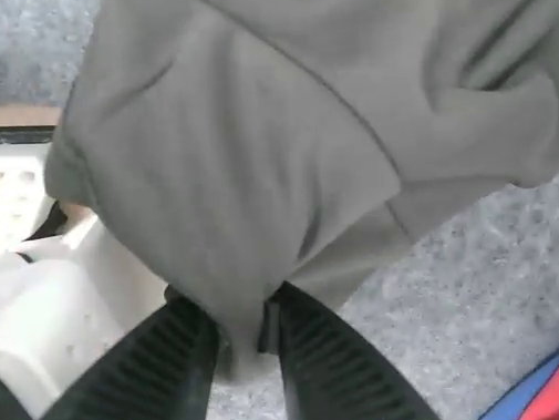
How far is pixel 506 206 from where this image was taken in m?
0.189

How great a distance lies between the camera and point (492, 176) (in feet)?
0.560

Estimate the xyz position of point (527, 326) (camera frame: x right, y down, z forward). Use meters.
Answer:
(0.106, 0.050, 0.214)

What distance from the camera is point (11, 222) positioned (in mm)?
173

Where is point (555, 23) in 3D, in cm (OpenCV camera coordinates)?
(8.4, -5.7, 15.2)

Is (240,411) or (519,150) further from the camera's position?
(240,411)

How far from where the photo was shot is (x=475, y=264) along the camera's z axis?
0.200m

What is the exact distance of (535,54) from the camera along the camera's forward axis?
0.513 feet

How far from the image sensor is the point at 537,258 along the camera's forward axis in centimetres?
19.9

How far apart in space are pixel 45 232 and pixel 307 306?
11.0 centimetres

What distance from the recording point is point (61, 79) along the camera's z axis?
16.9cm

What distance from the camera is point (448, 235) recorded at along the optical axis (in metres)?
0.194

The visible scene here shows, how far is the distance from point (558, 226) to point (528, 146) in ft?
0.154

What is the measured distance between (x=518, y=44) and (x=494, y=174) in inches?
1.66

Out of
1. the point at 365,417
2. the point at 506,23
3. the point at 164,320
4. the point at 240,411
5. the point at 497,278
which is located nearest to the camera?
the point at 365,417

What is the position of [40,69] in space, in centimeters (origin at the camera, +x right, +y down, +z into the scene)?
(-8.0, -4.7, 16.8)

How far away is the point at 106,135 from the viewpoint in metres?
0.139

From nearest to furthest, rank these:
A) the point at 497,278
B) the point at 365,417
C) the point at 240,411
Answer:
the point at 365,417
the point at 497,278
the point at 240,411

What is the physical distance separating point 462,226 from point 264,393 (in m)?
0.117

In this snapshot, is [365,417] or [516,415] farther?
[516,415]

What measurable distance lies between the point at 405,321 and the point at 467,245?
43 mm

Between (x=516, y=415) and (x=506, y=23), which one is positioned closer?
(x=506, y=23)

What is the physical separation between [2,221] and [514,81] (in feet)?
0.578
